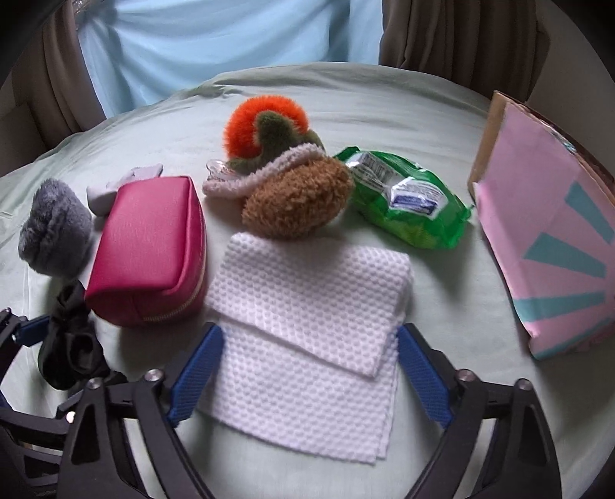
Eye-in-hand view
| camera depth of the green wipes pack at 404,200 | 5.3 inches |
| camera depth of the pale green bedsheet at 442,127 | 10.6 inches |
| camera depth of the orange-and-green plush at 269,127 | 5.4 inches |
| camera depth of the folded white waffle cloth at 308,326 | 4.4 inches |
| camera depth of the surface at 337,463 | 3.1 inches |
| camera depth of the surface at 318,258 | 4.9 inches |
